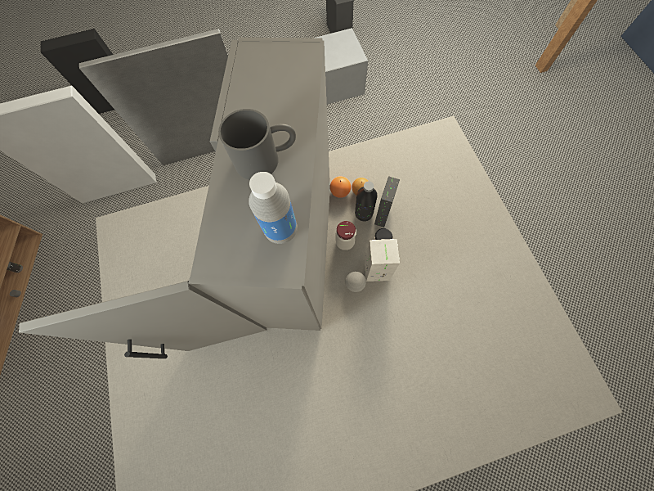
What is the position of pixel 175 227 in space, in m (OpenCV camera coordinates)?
(-0.534, -0.065, 1.163)

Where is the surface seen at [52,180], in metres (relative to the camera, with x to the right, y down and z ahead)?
(-1.640, -0.389, 1.975)

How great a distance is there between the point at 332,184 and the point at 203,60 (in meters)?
1.16

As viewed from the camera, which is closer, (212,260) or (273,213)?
(273,213)

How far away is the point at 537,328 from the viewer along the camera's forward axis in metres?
1.01

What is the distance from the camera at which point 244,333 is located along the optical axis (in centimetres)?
97.1

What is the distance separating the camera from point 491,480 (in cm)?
162.8

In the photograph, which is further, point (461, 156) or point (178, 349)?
point (461, 156)

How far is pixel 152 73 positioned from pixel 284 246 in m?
1.70

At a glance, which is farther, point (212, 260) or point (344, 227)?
point (344, 227)

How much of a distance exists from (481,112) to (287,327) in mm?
2237

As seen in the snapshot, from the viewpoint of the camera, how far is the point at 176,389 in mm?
979

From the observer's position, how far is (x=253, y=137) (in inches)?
21.96

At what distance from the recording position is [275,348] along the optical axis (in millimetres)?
1011

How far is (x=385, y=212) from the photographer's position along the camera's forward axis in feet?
3.40

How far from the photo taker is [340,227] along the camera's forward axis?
102.6 centimetres

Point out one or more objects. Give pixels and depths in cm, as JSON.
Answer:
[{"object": "box", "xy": [381, 259], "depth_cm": 89.9}, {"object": "bottle", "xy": [365, 201], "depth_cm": 102.3}, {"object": "mug", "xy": [248, 134], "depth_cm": 54.9}]

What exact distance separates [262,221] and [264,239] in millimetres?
82
